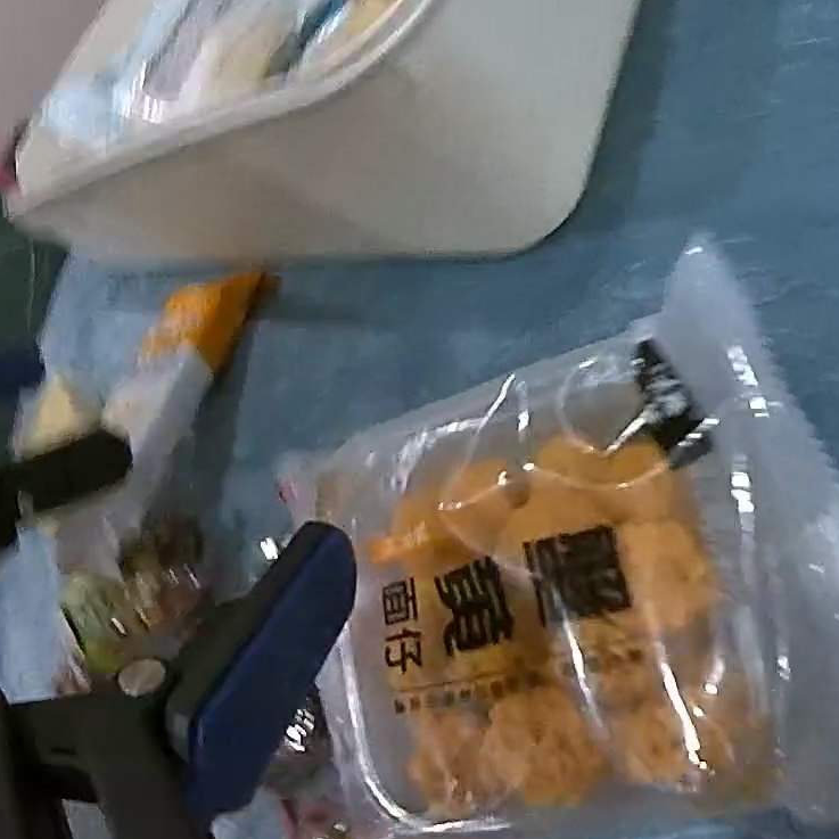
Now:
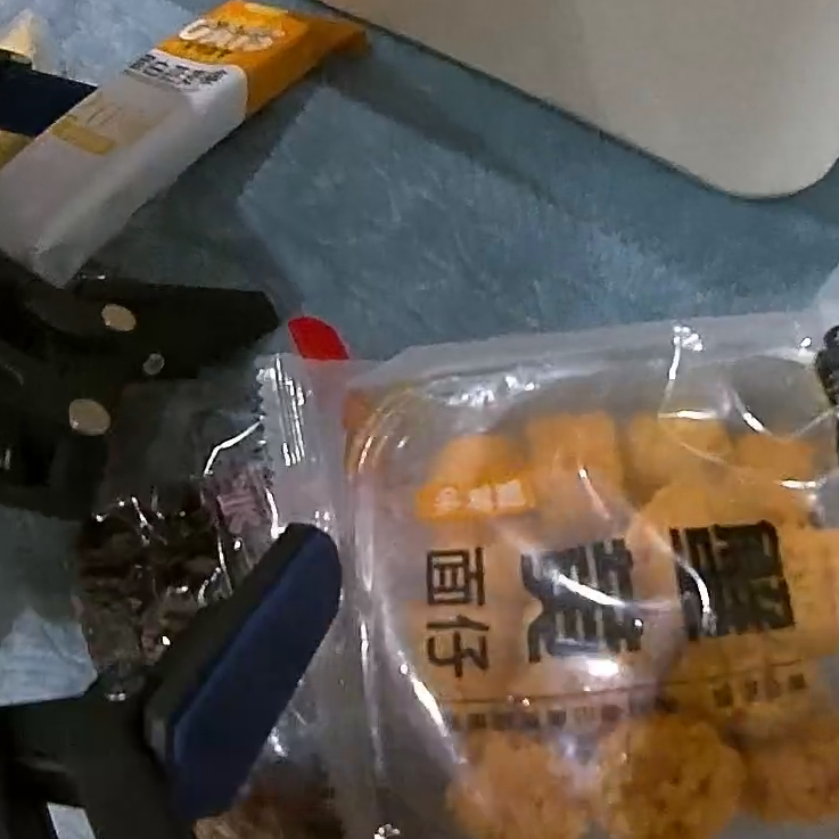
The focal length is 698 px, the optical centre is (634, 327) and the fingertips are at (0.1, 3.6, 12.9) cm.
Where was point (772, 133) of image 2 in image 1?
[500, 195]
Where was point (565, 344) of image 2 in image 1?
[432, 414]
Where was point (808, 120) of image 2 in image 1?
[518, 171]
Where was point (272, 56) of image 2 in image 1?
[207, 323]
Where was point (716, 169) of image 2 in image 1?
[492, 244]
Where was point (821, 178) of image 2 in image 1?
[578, 200]
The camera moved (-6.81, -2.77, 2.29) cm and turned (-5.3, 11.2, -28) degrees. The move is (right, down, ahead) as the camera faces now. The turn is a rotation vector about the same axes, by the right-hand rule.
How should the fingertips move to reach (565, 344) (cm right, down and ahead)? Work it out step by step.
Match in image 1: (432, 414)
Lens distortion: small
With the camera's turn undone = (432, 414) rotated by (5.3, -11.2, 28) degrees = (275, 208)
Parallax in x = 275 − 565 = -290 px
Pixels from centre = 275 − 634 = -359 px
Depth = (focal length × move right − pixels from centre × move ahead) ÷ parallax = (698 × (-6.81) − (-359) × 2.29) ÷ (-290) = (-4753.38 − (-822.11)) ÷ (-290) = -3931.27 ÷ (-290) = 13.6 cm
Right of the camera = (x − centre x) × depth ÷ focal length = (565 − 634) × 13.6 ÷ 698 = -1.3 cm
Down from the camera = (y − centre y) × depth ÷ focal length = (344 − 327) × 13.6 ÷ 698 = 0.3 cm
Offset = (right, down, depth) − fingertips = (-1.3, 0.3, 13.6) − (0.1, 3.6, 12.9) = (-1.4, -3.3, 0.7) cm
If I closed now, would that point be between the fingertips? no
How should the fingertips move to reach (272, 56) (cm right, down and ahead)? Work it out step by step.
Match in image 1: (207, 323)
Lens distortion: too large to triangulate
Estimated depth ≈ 14.5 cm
Right of the camera ≈ -8.9 cm
Down from the camera ≈ -6.6 cm
Offset = (right, down, depth) − fingertips = (-8.9, -6.6, 14.5) − (0.1, 3.6, 12.9) = (-9.0, -10.2, 1.6) cm
If I closed now, would that point be between the fingertips? no
